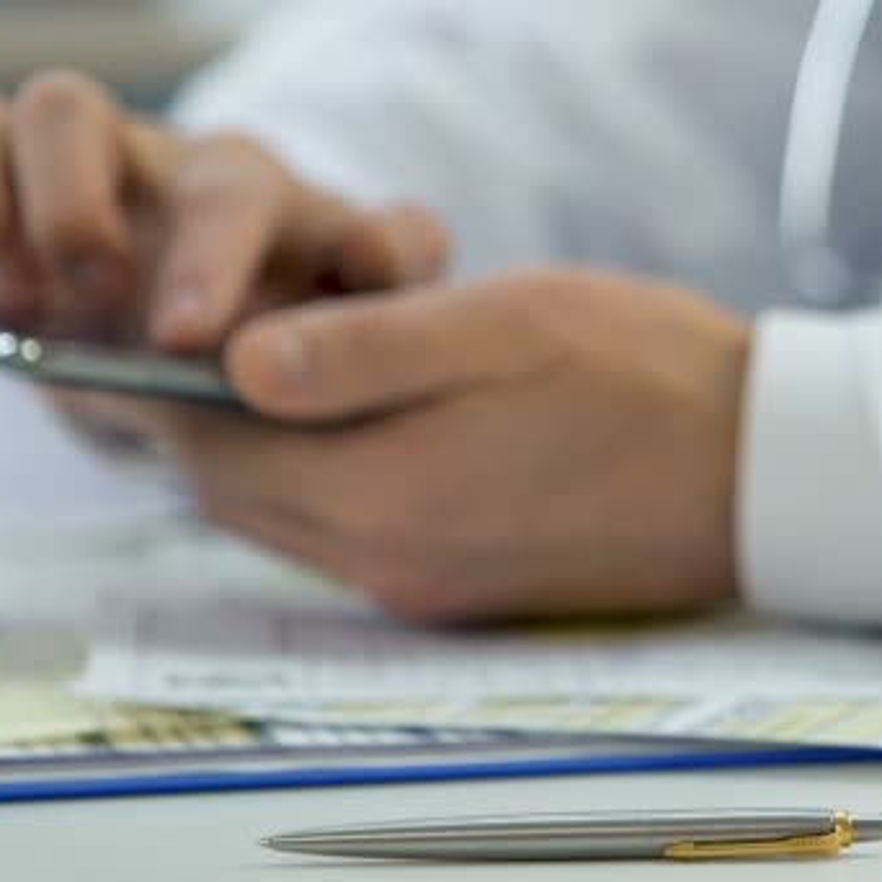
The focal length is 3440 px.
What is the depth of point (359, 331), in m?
0.920
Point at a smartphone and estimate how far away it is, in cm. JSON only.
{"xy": [58, 354], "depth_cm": 93.0}
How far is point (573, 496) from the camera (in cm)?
93.6
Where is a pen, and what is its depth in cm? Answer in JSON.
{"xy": [599, 836], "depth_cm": 69.9}
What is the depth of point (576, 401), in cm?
92.9
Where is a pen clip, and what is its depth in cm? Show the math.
Location: (769, 844)
Endpoints: (664, 854), (852, 836)
Size in the image = √((852 - 664)² + (854 - 836)²) = 189 px
Real size ≈ 3.9 cm
Depth = focal length · real size / size in the image = 3440 · 3.9 / 189 = 71.0 cm
